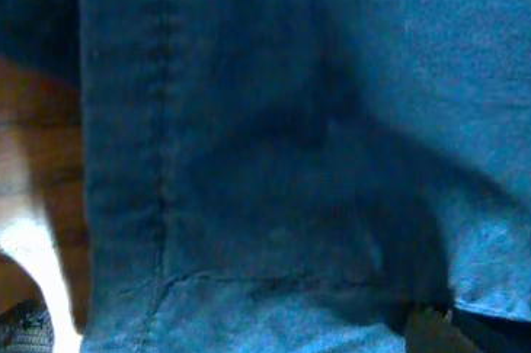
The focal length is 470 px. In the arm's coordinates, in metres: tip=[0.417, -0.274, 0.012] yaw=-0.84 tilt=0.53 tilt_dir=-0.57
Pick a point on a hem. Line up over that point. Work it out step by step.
Hem: at (200, 315)
Spot straight below the gripper: (226, 321)
Gap right in the image: about -0.005 m
Gap up in the image: about 0.003 m
Image right, in the arm's axes = (cos(yaw), sin(yaw)) = (cos(-0.84), sin(-0.84)) = (0.667, -0.745)
Image up, in the arm's axes = (-sin(yaw), cos(yaw)) = (0.745, 0.667)
Move = gap right * image right + gap up * image up = -0.005 * (0.667, -0.745) + 0.003 * (0.745, 0.667) = (-0.001, 0.006) m
Goal = tip + move = (0.417, -0.274) + (-0.001, 0.006) = (0.416, -0.268) m
Length of the move = sqrt((-0.001)^2 + 0.006^2) = 0.006 m
Lined up before moving (within 0.02 m)? 0.006 < 0.02, so yes
